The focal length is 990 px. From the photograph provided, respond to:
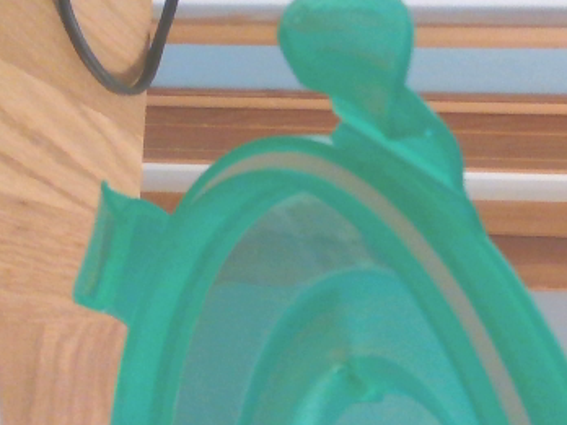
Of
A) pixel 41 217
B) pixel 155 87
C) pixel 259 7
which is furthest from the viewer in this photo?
pixel 155 87

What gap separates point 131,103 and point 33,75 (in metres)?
0.109

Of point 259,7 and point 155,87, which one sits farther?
point 155,87

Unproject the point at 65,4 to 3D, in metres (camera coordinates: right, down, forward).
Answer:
(-0.090, -0.087, 0.418)

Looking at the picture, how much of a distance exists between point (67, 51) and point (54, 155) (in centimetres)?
4.6

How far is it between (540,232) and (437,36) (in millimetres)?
680

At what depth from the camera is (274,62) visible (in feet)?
3.992

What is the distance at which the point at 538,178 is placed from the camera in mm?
1349

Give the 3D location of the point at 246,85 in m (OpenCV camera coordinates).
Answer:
(-0.048, -0.167, 1.297)

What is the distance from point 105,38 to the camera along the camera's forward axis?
0.473 metres

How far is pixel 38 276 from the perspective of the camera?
41.3 centimetres

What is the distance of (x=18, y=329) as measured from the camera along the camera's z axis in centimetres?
39.8

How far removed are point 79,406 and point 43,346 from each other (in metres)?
0.050

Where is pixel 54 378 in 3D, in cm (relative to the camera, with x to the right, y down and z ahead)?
(-9.7, 7.1, 43.2)

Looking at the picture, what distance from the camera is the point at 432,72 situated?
48.19 inches

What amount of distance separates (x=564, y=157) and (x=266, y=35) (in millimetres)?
641

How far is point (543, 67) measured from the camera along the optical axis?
1.184 m

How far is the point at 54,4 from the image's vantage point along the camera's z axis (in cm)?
41.8

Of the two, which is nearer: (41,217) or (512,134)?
(41,217)

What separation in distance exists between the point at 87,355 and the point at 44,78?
0.434 feet

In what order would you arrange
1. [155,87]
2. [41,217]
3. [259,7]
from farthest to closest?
1. [155,87]
2. [259,7]
3. [41,217]

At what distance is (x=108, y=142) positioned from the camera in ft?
1.583

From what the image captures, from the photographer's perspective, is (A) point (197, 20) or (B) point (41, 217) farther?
(A) point (197, 20)
